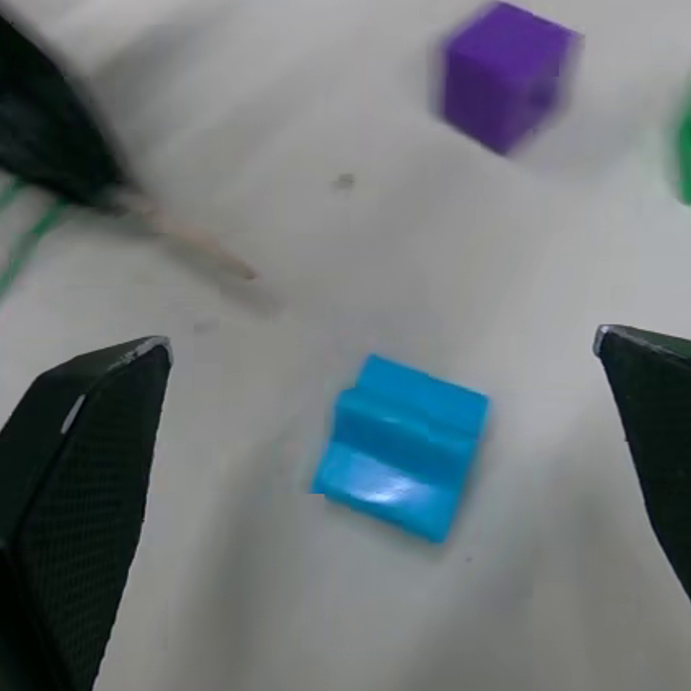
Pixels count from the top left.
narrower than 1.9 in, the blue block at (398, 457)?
Yes.
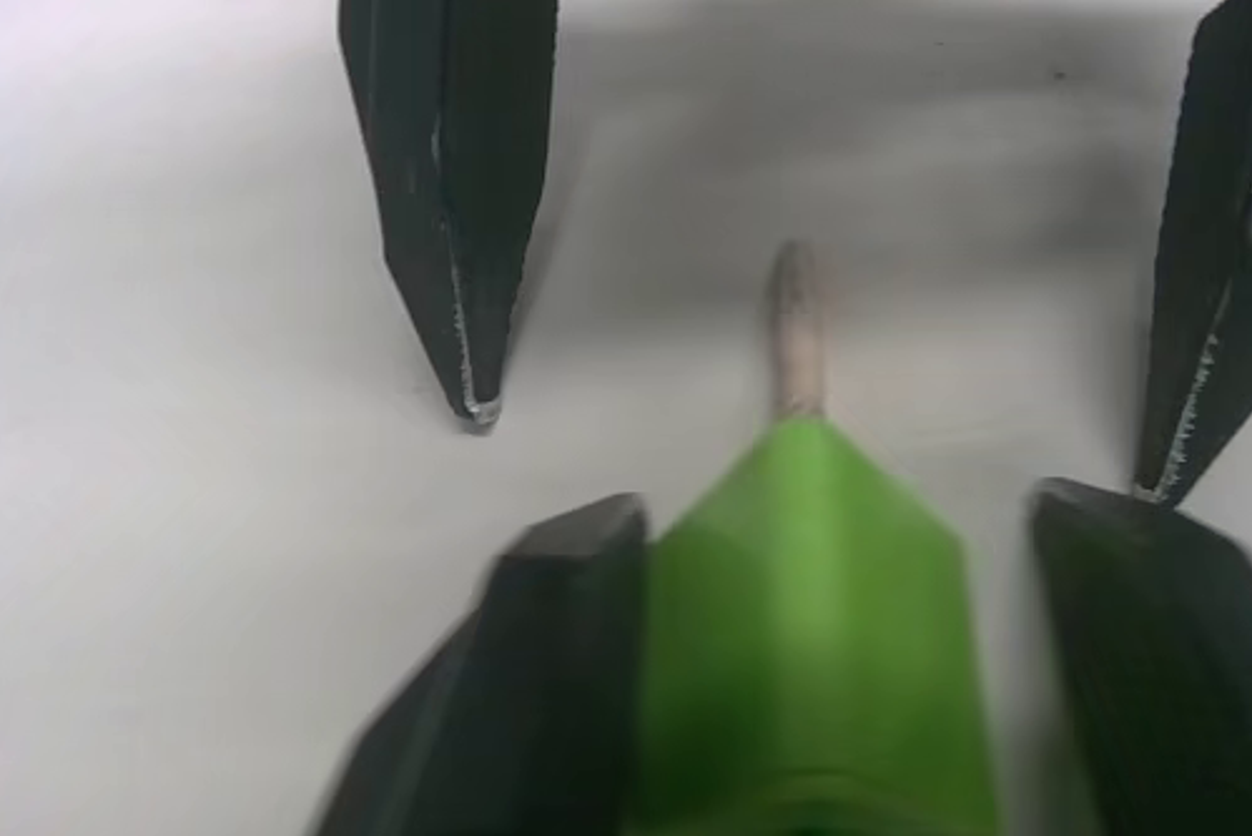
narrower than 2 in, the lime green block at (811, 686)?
Yes.
